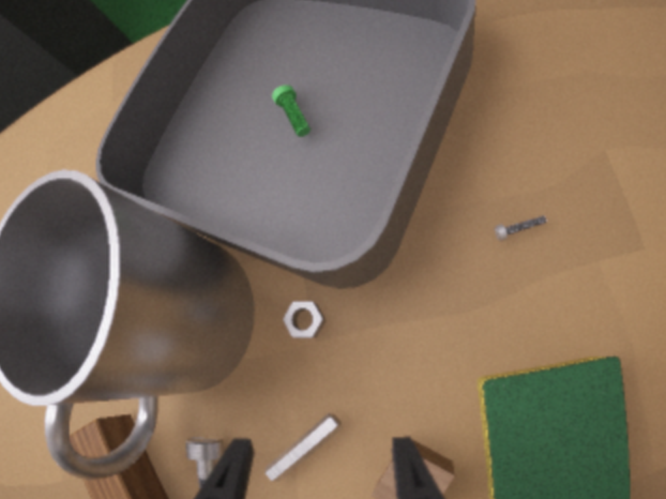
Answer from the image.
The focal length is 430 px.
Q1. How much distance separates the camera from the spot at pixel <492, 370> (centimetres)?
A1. Looks like 17.8 centimetres.

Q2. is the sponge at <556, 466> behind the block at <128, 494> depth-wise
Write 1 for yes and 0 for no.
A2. 0

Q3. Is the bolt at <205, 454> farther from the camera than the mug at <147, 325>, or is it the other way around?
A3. It's the bolt.

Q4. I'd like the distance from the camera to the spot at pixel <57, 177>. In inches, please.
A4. 5.3 inches.

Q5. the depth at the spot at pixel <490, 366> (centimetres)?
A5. It's roughly 17.8 centimetres from the lens.

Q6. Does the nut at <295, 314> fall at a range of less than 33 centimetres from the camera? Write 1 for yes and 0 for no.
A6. 1

